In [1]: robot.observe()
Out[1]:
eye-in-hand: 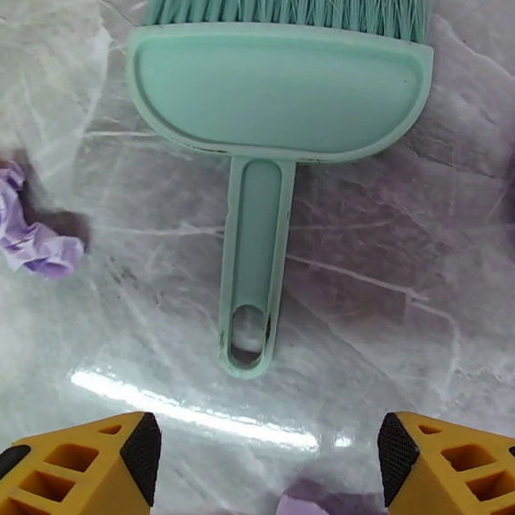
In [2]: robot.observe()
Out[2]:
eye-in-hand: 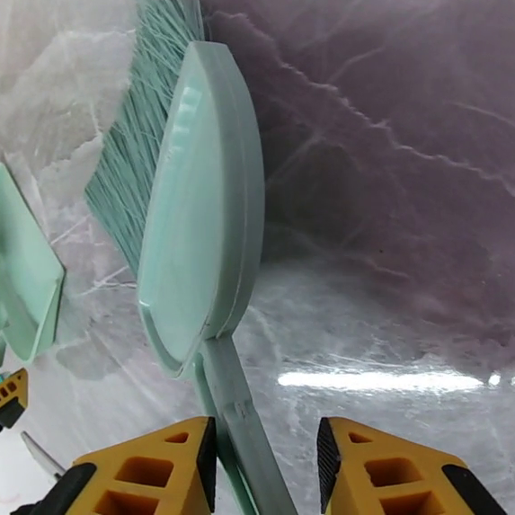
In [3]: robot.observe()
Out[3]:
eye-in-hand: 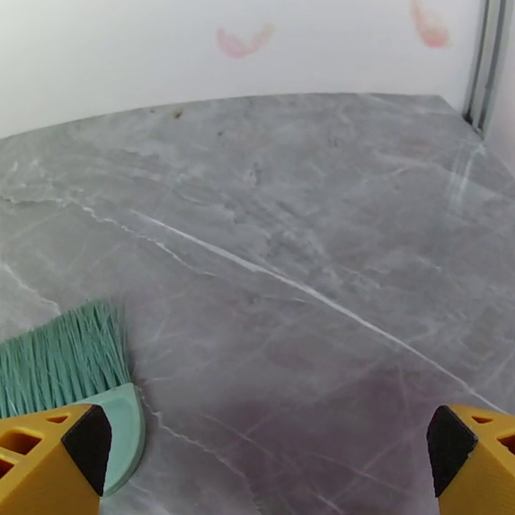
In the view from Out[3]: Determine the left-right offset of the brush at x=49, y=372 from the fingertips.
13.1 cm to the left

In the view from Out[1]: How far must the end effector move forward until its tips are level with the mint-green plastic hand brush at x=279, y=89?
8.9 cm

